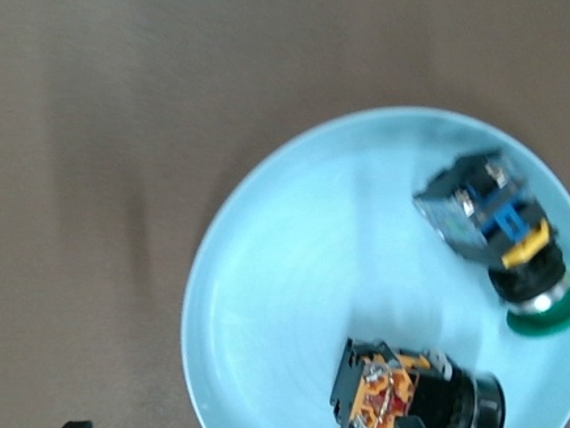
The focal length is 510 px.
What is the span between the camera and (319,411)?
0.23 meters

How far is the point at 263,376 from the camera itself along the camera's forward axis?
0.725ft

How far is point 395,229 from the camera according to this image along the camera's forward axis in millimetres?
225

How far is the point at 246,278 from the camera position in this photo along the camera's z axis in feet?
0.71

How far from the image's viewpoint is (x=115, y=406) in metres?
0.21

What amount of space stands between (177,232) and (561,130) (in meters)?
0.18

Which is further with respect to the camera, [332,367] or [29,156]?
[332,367]

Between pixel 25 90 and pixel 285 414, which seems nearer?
pixel 25 90

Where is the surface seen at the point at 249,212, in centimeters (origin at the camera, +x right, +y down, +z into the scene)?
(-1.5, 0.0, 20.9)

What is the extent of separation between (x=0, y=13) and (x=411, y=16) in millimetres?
166

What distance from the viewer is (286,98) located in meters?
0.22

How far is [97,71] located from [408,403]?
18.3cm

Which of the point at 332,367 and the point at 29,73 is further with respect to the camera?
the point at 332,367

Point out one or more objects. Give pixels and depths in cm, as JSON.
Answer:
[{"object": "orange switch", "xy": [415, 397], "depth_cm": 20.3}, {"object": "green cap", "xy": [553, 310], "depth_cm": 21.0}]

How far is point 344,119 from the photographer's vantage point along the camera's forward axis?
7.85 inches

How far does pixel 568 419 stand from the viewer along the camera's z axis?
22.8 cm

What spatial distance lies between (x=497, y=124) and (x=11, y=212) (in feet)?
0.69

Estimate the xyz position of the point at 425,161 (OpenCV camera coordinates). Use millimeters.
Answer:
(61, -22, 221)
